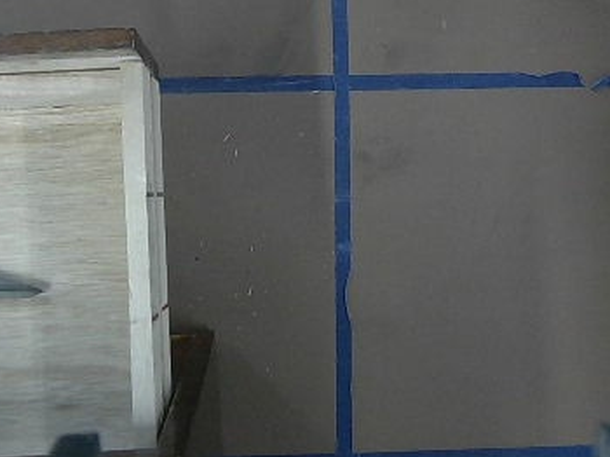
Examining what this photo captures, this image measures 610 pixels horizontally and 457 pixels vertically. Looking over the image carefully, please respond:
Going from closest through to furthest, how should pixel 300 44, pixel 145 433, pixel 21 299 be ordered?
pixel 145 433
pixel 21 299
pixel 300 44

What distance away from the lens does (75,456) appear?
139 mm

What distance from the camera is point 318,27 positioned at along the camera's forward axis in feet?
1.63

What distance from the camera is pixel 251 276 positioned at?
509mm

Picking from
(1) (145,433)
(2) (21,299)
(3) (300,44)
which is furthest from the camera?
(3) (300,44)

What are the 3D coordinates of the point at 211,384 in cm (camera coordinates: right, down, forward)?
(-5.8, 9.7, 51.3)

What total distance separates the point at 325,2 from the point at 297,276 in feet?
0.56

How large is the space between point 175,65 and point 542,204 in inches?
9.74

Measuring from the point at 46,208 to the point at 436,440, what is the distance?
11.44 inches

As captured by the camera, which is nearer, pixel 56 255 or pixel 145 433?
pixel 145 433

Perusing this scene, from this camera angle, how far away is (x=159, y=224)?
0.36 m

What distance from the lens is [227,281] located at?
509mm

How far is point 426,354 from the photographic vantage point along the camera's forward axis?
522 mm

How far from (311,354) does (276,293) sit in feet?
0.14

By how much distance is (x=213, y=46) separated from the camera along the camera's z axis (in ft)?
1.62

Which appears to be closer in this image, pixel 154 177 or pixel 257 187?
pixel 154 177

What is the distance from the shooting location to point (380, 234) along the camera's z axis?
512mm

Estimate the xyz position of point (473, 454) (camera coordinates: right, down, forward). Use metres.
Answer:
(0.106, 0.142, 0.530)

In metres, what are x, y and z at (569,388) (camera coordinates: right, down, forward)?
(0.167, 0.101, 0.530)

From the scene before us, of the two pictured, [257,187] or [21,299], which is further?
[257,187]

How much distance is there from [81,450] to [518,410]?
0.43 metres

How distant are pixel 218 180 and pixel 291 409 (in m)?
0.15

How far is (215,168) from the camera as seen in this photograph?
501 mm
